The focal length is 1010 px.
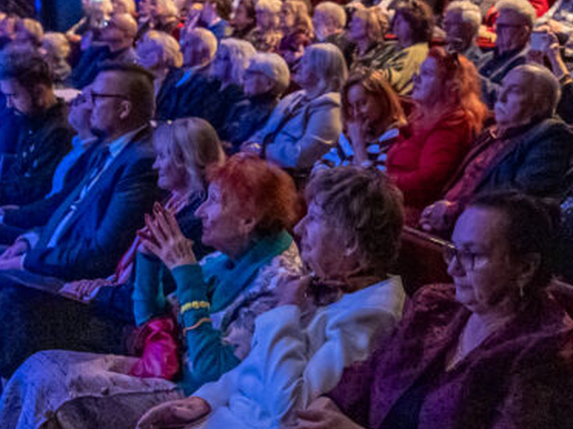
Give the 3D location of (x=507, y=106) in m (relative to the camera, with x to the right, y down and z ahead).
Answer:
(0.69, -0.34, 3.10)

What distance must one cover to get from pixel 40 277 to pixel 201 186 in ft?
2.02

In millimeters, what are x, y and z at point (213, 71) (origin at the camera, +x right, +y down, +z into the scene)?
(-362, -747, 5461)

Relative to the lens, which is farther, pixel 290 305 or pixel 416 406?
pixel 290 305

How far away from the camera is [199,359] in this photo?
7.29ft

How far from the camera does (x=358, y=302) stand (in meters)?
1.90

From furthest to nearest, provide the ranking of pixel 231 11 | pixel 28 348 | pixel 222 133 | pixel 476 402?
pixel 231 11
pixel 222 133
pixel 28 348
pixel 476 402

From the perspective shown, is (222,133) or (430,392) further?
(222,133)

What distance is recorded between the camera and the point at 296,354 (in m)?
1.91

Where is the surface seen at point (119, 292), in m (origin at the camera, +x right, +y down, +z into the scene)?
(-0.41, 0.20, 2.70)

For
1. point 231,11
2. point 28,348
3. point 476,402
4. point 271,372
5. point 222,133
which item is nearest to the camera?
point 476,402

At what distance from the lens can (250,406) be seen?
6.33ft

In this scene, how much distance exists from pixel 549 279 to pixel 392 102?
6.78 feet

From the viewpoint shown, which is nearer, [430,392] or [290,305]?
[430,392]

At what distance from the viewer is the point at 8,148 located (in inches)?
174

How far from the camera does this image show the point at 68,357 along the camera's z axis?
2.37 meters

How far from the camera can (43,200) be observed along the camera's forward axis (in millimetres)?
3723

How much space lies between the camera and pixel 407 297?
206 centimetres

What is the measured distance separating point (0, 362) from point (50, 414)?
2.01 ft

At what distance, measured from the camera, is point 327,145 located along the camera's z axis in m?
3.90

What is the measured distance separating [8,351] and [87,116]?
44.6 inches

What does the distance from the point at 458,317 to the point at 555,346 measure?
230mm

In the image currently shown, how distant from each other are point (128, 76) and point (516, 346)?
1.85 meters
